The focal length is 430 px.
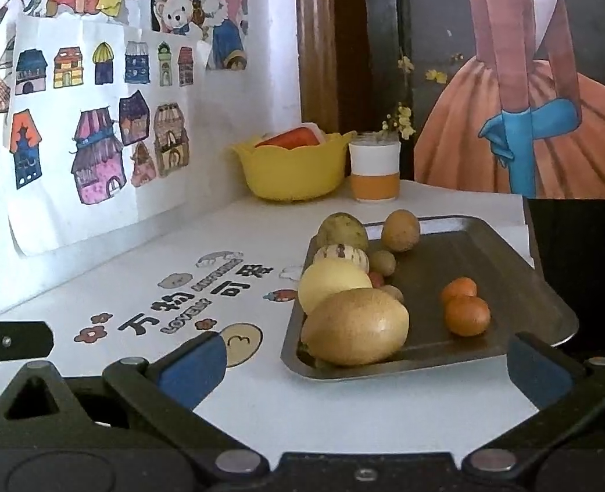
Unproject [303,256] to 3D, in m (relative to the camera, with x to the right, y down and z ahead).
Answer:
(0.001, 0.012, 0.493)

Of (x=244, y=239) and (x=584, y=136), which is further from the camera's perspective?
(x=584, y=136)

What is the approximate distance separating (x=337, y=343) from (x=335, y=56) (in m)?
0.673

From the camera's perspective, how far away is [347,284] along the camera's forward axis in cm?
30.9

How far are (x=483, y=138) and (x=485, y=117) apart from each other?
50 millimetres

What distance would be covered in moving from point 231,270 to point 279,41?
56.0 cm

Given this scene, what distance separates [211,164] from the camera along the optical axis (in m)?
0.702

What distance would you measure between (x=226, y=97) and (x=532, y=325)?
623mm

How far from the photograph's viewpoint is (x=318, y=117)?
32.57 inches

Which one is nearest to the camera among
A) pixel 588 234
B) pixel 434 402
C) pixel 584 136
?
pixel 434 402

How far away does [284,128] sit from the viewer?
2.867 ft

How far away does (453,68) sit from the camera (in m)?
0.909

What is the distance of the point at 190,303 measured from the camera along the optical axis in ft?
1.305

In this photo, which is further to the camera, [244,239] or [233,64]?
[233,64]

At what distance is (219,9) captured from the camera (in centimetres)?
66.3

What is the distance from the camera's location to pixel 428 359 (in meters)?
0.252

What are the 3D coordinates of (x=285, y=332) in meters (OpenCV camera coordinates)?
(-0.014, 0.068, 0.336)

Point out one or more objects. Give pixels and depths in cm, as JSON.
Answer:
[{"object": "rectangular metal tray", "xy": [484, 249], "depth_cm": 42.7}, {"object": "white tabletop", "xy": [257, 389], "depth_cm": 27.0}]
